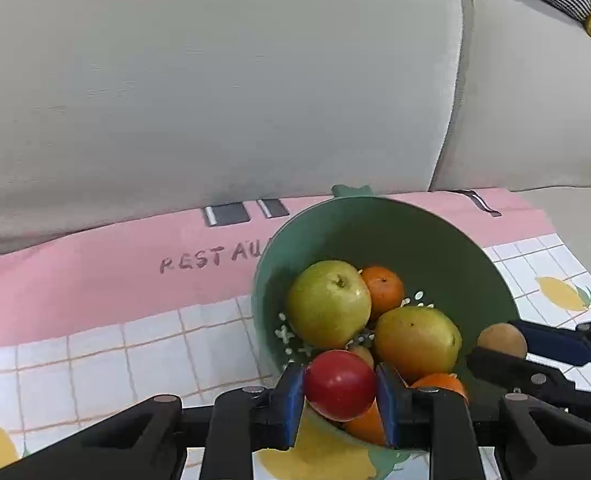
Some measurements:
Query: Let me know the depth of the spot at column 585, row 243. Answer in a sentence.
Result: The estimated depth of the spot at column 585, row 243 from the camera is 0.467 m.
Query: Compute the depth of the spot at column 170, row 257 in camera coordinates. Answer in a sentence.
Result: From the lens, the spot at column 170, row 257 is about 0.341 m away.
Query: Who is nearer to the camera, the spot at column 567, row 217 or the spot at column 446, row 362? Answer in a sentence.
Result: From the camera's viewpoint, the closer of the spot at column 567, row 217 and the spot at column 446, row 362 is the spot at column 446, row 362.
